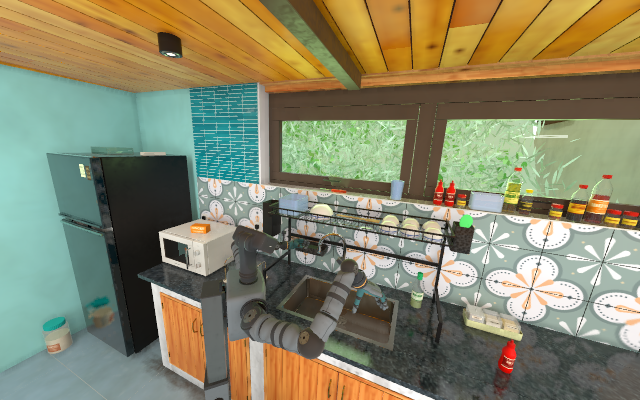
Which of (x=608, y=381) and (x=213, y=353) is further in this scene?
(x=608, y=381)

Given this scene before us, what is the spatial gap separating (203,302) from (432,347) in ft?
3.788

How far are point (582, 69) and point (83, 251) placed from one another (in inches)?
137.96

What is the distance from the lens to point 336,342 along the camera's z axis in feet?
3.909

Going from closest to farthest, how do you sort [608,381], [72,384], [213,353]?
1. [213,353]
2. [608,381]
3. [72,384]

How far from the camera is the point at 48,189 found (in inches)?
75.28

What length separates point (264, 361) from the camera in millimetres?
1389

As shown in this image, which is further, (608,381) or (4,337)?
(4,337)

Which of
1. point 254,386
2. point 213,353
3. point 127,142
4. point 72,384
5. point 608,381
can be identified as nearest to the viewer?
point 213,353

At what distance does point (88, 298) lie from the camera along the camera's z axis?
1980 millimetres

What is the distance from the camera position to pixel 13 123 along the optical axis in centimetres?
170.6

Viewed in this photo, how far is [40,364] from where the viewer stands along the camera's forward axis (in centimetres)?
187.9

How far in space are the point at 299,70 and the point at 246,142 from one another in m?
0.769

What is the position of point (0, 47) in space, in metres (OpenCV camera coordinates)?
(-1.929, -0.921, 1.359)

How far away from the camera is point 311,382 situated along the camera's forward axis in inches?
49.79

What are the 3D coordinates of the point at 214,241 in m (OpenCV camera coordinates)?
(-0.814, 0.320, 1.736)

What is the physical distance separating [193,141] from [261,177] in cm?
84.6

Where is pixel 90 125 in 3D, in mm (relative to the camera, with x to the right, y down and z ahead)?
(-2145, -696, 2104)

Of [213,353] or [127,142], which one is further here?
[127,142]

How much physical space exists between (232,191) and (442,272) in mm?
1845

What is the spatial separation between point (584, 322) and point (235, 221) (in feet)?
8.303

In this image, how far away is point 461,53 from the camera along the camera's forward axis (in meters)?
1.122

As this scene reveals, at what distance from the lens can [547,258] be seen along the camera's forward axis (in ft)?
4.210
